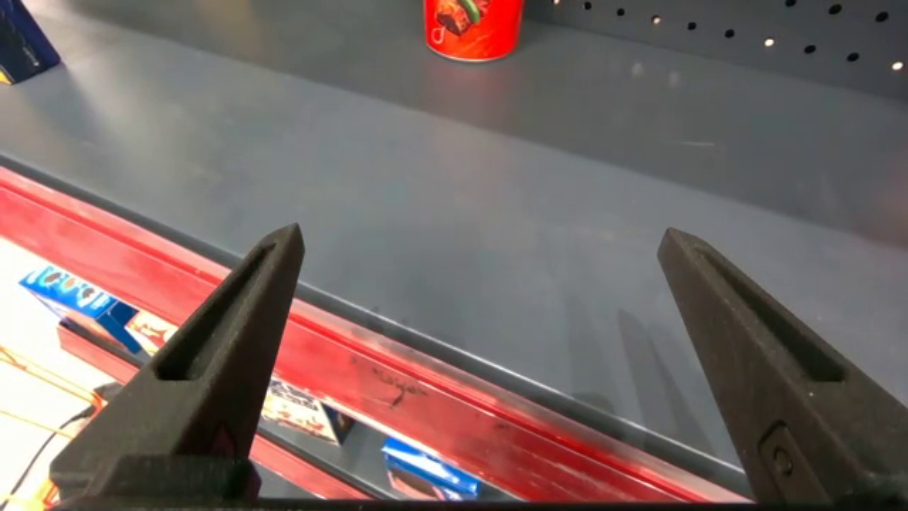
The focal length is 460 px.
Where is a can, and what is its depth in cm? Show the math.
Location: (471, 26)
Edges: (426, 31), (518, 31)
Apparent span = 518 - 426 = 92 px
Real span ≈ 7.4 cm
Distance from the camera = focal length × real span / apparent span = 460 × 7.4 / 92 = 37.0 cm
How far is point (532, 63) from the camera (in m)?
0.363
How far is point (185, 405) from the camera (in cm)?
6.8
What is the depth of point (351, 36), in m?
0.383
